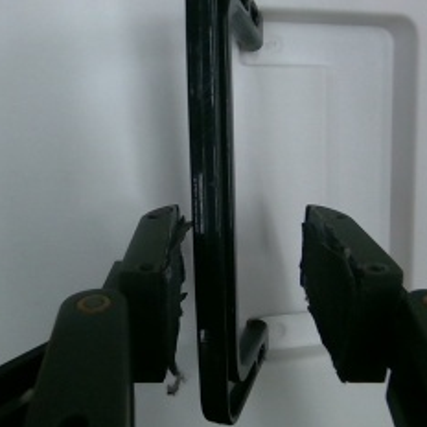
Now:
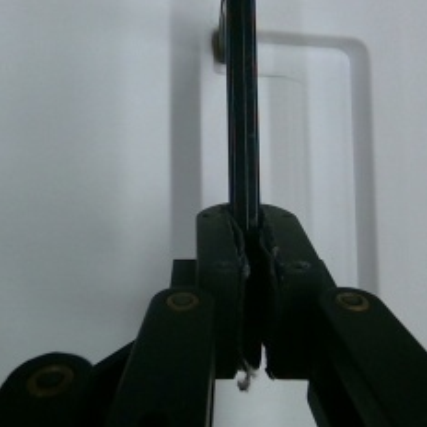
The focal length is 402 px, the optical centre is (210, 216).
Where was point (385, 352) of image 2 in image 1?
on the gripper
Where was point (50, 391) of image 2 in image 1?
on the gripper
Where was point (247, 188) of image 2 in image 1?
moved
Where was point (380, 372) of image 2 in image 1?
on the gripper
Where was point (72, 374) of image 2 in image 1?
on the gripper
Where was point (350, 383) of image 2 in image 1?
on the gripper
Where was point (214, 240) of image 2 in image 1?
on the gripper
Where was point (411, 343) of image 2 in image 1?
on the gripper
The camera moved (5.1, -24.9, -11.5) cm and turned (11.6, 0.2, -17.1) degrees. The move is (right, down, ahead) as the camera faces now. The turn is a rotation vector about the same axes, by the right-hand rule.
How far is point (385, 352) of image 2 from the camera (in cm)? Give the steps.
Same point in image 1: it moves with the camera, so can't triangulate
Depth ≈ 5.9 cm
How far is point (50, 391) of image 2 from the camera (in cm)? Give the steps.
Same point in image 1: it moves with the camera, so can't triangulate
Depth ≈ 5.5 cm
